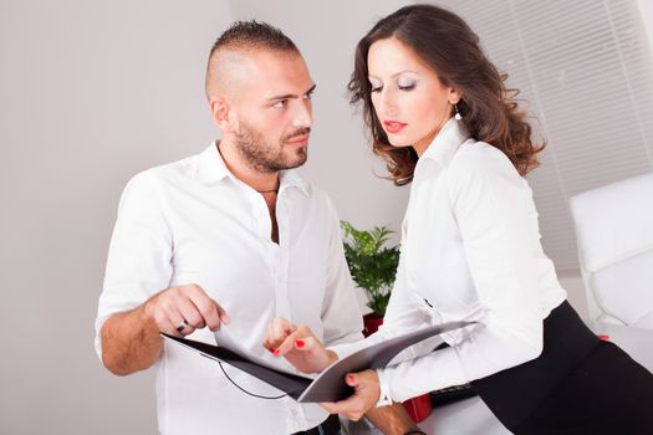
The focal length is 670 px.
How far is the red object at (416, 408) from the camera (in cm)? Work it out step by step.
Endpoints: (404, 407), (430, 396)
True size ≈ 8.5 cm
Size in pixels = √((430 − 404)² + (407 − 396)²) = 28 px
Distance from the camera = focal length × true size ÷ size in pixels = 670 × 8.5 ÷ 28 = 203.4 cm
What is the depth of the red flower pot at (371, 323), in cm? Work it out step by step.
Endpoints: (369, 313), (369, 335)
True size ≈ 8.5 cm
Size in pixels = 335 − 313 = 22 px
Distance from the camera = focal length × true size ÷ size in pixels = 670 × 8.5 ÷ 22 = 258.9 cm
